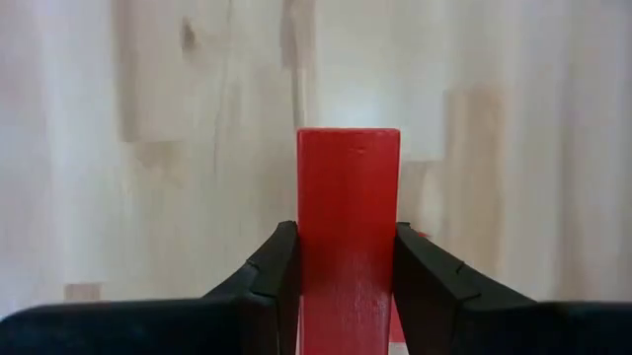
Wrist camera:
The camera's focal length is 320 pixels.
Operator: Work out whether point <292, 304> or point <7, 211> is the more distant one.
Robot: point <7, 211>
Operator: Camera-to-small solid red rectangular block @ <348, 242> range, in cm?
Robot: 9.1 cm
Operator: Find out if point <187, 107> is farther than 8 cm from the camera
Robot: yes
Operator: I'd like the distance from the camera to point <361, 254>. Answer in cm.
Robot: 9.1 cm
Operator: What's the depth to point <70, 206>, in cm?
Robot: 21.2 cm
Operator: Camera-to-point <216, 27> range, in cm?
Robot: 20.8 cm
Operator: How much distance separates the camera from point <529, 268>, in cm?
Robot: 23.4 cm
